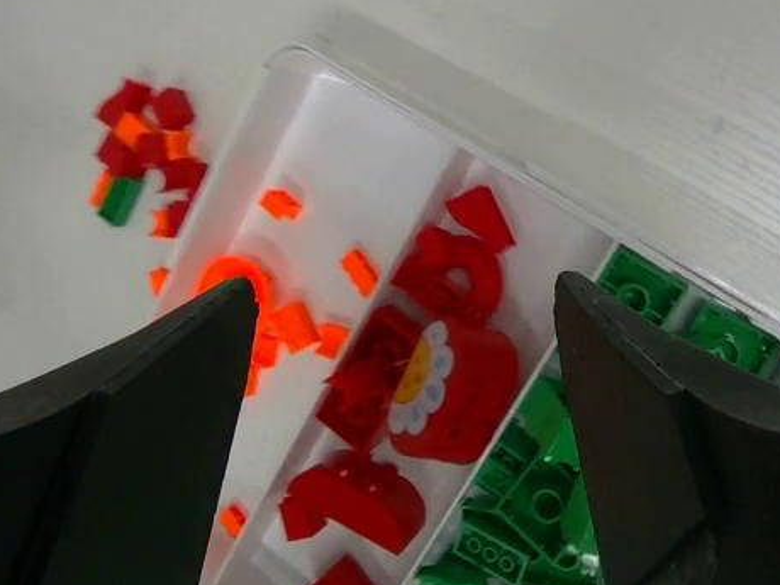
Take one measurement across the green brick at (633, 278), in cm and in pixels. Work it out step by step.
Physical size ~ 3.0 cm
Endpoints: (609, 263), (674, 305)
Apparent size = sqrt((674 - 609)**2 + (305 - 263)**2) = 77 px
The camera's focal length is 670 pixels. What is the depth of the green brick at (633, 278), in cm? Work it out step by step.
Distance from the camera = focal length * physical size / apparent size = 670 * 3.0 / 77 = 26.1 cm
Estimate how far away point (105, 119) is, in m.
0.396
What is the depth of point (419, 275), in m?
0.312
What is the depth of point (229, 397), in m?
0.130
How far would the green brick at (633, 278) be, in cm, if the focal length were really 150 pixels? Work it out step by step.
Distance from the camera = focal length * physical size / apparent size = 150 * 3.0 / 77 = 5.8 cm
